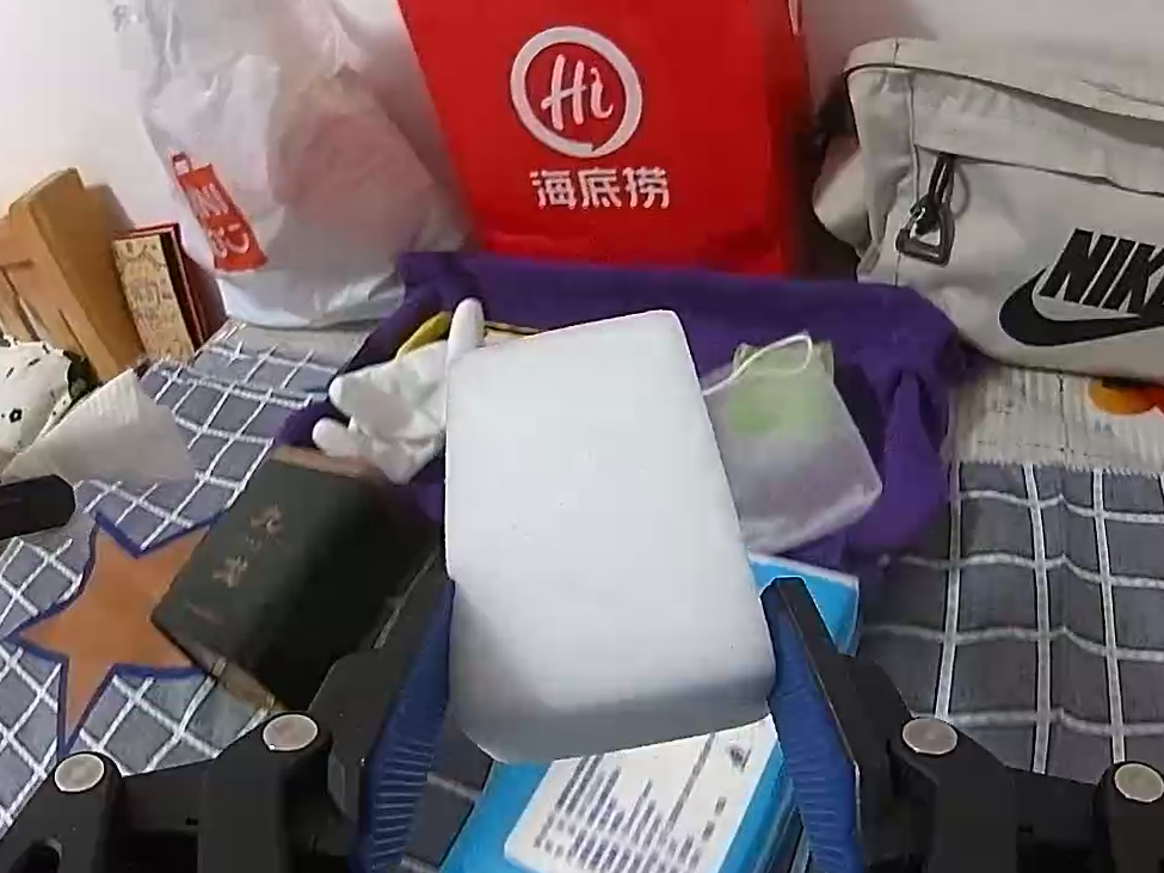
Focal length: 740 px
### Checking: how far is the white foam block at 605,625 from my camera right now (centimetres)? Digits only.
10.4

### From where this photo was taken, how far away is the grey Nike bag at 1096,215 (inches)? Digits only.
12.3

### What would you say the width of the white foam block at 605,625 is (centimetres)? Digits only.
4.6

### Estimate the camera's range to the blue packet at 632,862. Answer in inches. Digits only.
7.4

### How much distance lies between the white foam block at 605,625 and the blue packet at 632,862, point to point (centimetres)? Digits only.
13.3

